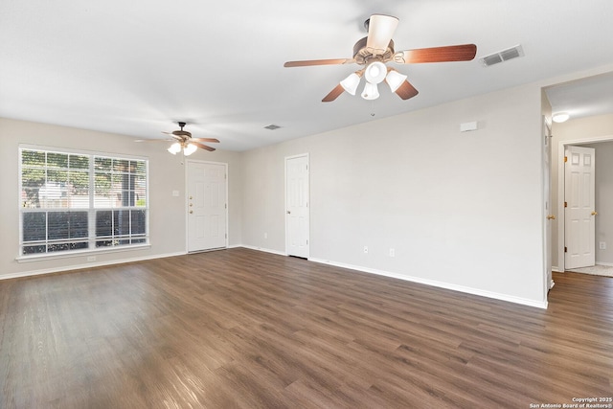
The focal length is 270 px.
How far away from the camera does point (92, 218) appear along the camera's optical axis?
16.6 feet

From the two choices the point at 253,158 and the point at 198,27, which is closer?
the point at 198,27

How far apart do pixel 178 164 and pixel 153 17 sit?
4569 mm

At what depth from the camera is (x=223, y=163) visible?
691 cm

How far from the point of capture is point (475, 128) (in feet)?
11.2

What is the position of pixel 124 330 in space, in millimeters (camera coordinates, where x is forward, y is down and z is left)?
(2535, 1206, 1732)

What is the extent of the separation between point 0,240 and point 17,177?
1037mm

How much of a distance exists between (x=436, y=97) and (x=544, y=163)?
1.50m

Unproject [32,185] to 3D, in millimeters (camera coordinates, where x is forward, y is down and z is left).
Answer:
(4488, -324, 4635)

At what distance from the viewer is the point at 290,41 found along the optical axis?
88.7 inches

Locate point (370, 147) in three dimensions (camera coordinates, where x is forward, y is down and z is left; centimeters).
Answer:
(454, -97, -109)

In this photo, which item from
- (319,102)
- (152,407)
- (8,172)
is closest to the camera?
(152,407)

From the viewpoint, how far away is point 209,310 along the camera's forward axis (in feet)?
9.80

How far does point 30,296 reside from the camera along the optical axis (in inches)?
136

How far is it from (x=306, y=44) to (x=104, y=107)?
126 inches

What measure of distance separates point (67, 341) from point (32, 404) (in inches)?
34.9

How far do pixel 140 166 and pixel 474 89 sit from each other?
6092mm

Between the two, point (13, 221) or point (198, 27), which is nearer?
point (198, 27)

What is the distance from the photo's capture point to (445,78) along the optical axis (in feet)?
9.53

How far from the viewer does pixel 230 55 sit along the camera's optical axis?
245 centimetres

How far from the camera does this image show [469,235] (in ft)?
11.4

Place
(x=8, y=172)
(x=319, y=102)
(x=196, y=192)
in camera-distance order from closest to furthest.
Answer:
(x=319, y=102)
(x=8, y=172)
(x=196, y=192)

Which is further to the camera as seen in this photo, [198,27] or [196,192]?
[196,192]
